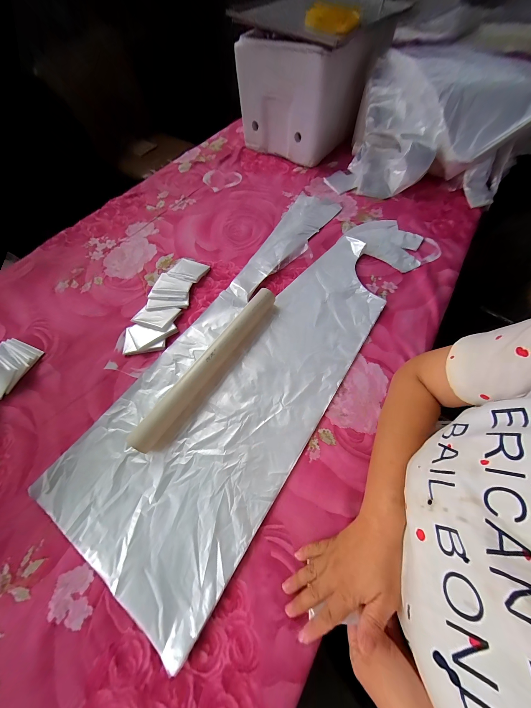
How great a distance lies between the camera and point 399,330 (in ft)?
1.473

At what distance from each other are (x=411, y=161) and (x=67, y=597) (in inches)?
42.38

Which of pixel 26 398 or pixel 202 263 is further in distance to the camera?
pixel 202 263

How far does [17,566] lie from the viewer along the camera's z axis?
30.2 centimetres

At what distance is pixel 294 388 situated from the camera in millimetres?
401

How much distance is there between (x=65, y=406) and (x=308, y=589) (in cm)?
46.6

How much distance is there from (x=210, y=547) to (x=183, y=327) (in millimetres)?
366

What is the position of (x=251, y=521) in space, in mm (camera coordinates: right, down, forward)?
(-20, 233, 315)

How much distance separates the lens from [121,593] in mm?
283

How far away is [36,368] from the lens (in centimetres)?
43.3

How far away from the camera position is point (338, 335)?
43.7cm

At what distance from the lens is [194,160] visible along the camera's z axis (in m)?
0.754

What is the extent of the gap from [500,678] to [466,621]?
0.023 m

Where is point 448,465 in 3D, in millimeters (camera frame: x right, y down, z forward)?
(166, 101, 204)

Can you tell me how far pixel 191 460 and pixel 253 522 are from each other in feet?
0.411

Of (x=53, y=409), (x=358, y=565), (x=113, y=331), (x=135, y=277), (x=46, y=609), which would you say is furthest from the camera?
(x=135, y=277)

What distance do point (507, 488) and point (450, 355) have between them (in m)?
0.150

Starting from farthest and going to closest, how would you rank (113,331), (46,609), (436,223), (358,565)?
(436,223) → (113,331) → (46,609) → (358,565)

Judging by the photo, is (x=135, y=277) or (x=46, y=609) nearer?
(x=46, y=609)

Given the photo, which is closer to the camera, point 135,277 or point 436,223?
point 135,277

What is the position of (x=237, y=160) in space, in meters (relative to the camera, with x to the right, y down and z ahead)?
(-0.090, -0.622, 0.727)

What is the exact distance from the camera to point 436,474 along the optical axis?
20.9cm

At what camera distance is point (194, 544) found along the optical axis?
30.4 cm
